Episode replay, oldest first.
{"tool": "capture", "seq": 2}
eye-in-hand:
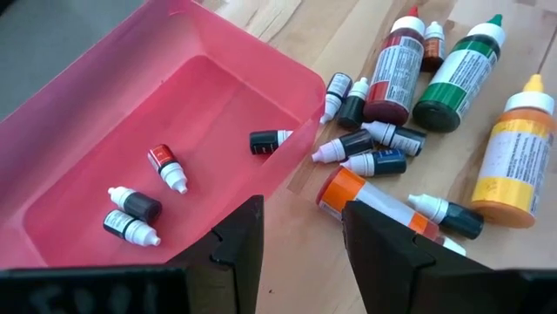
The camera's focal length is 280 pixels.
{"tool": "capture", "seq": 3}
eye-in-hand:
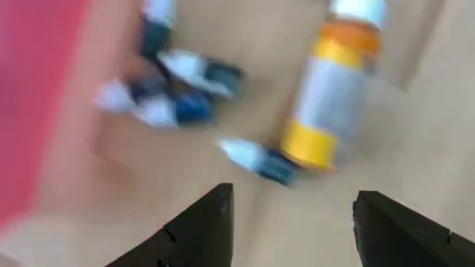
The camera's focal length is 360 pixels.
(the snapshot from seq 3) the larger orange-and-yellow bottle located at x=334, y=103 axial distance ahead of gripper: 83 mm.
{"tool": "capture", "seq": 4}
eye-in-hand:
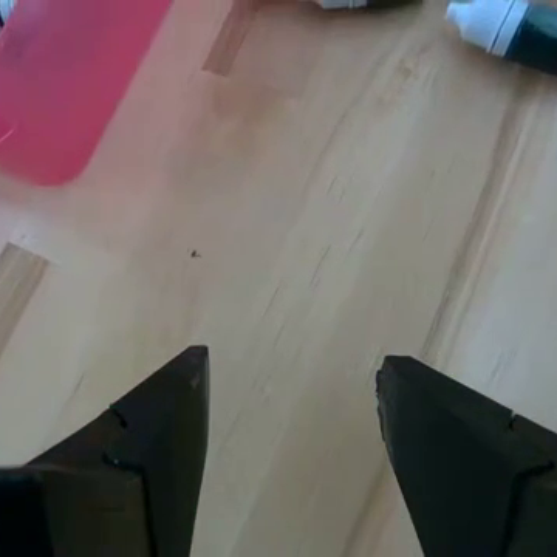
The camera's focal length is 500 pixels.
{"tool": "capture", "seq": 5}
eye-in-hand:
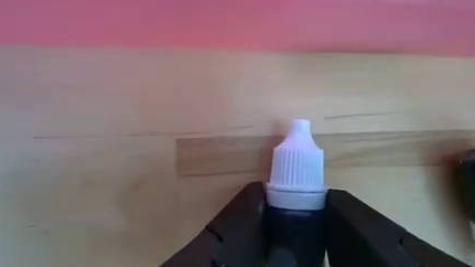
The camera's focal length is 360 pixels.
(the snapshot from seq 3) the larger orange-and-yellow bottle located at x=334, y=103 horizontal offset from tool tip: 25 mm to the right.
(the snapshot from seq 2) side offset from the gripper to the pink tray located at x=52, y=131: 221 mm to the left.
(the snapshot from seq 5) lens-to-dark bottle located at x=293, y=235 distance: 91 mm.
